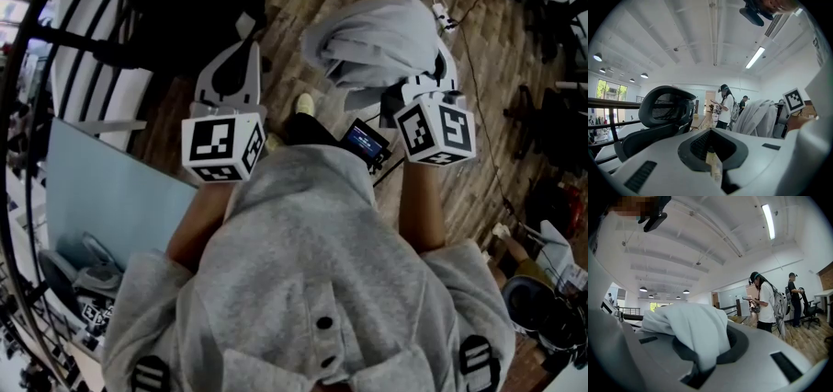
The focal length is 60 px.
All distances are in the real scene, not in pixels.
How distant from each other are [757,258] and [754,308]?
266.6cm

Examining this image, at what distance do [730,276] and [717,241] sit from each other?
1.908 m

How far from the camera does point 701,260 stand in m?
3.066

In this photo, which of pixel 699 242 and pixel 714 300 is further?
pixel 714 300

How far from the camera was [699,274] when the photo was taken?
4630mm

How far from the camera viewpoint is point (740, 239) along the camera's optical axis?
170.9 cm

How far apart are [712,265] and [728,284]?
1630 mm

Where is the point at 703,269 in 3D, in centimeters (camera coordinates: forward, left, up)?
(400.5, 46.8, 172.1)

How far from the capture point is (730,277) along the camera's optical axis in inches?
123.11

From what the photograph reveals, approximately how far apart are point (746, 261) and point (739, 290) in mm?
2226

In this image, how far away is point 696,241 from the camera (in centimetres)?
194.0

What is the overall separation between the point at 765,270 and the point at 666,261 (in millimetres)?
5070

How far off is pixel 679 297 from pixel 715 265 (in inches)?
183.04

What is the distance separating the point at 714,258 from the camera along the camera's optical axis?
2886 mm

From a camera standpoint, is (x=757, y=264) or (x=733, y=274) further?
(x=733, y=274)

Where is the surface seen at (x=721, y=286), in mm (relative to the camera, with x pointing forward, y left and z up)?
(3622, -649, 453)

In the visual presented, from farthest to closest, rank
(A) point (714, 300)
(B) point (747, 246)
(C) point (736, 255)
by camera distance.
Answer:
(A) point (714, 300)
(C) point (736, 255)
(B) point (747, 246)

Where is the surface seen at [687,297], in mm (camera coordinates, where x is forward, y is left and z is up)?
(6027, 2381, -404)

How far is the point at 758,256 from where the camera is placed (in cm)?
196.0

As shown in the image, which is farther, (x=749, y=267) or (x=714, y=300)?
(x=714, y=300)

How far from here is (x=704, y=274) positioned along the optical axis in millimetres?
4601

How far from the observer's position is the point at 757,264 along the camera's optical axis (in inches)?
80.47

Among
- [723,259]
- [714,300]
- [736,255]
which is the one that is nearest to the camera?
[736,255]
